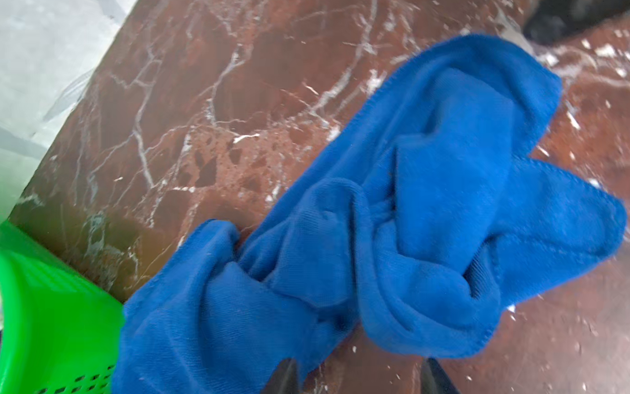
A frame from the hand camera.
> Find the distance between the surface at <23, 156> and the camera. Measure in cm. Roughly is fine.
Approx. 48 centimeters
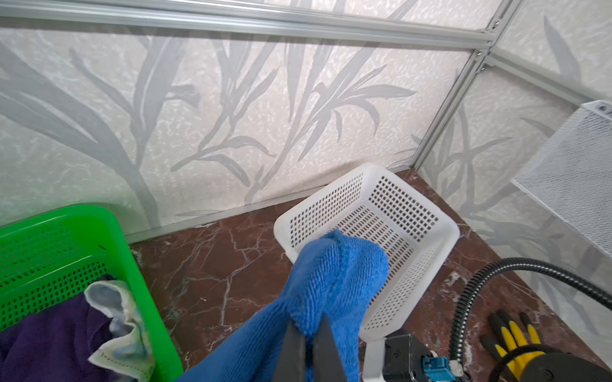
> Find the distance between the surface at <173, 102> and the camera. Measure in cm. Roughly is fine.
Approx. 39 centimeters
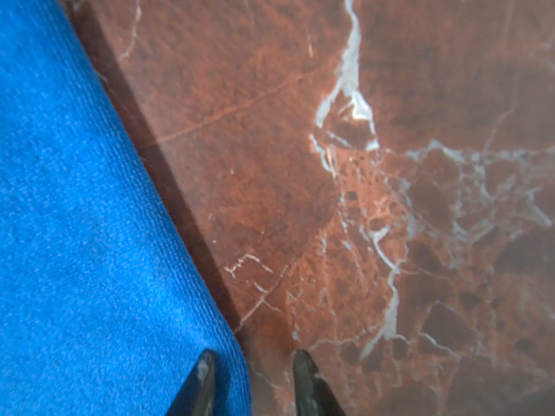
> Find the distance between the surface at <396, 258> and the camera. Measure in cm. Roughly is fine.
Approx. 10 centimeters
